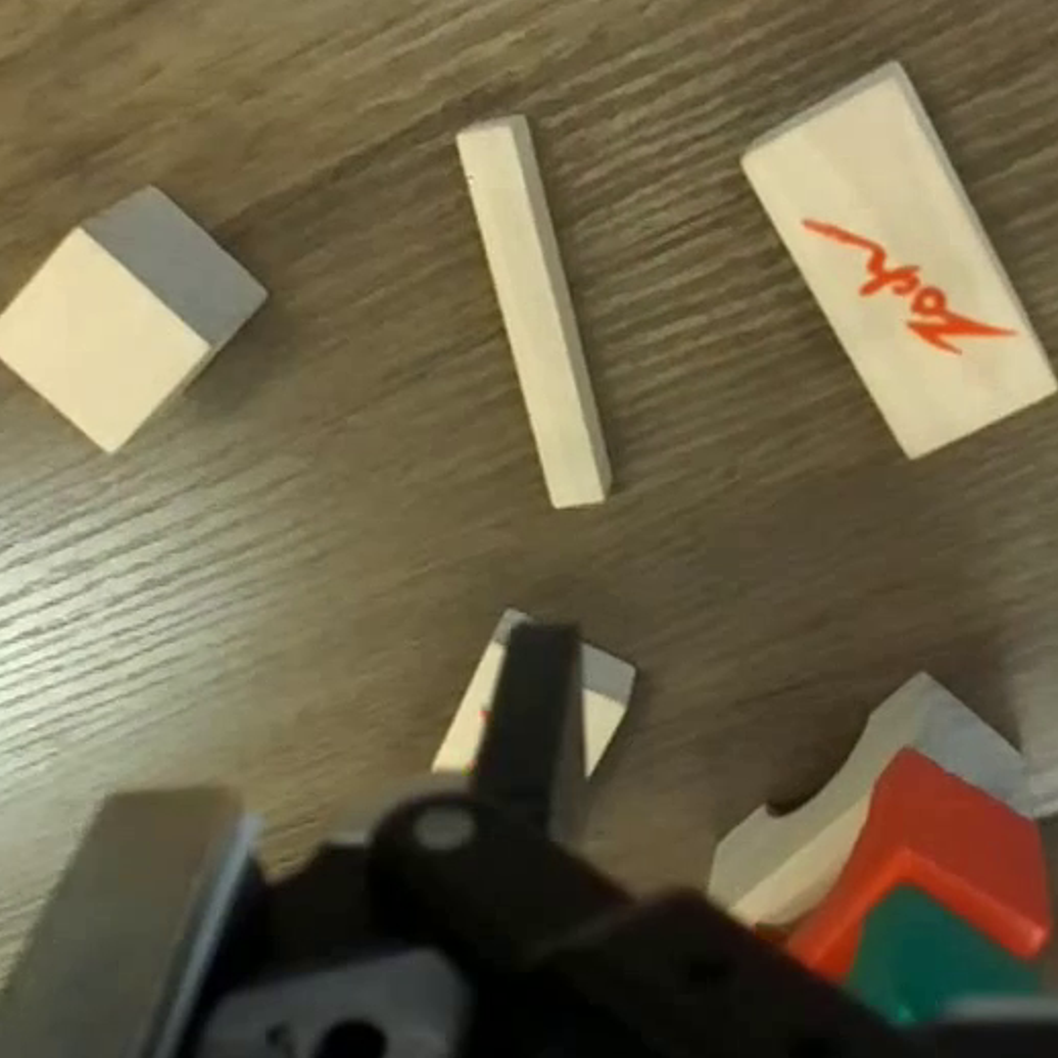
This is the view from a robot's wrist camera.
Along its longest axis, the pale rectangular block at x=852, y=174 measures 5.9 cm.
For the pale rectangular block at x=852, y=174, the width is 2.8 cm.
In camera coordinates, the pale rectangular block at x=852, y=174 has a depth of 23.6 cm.
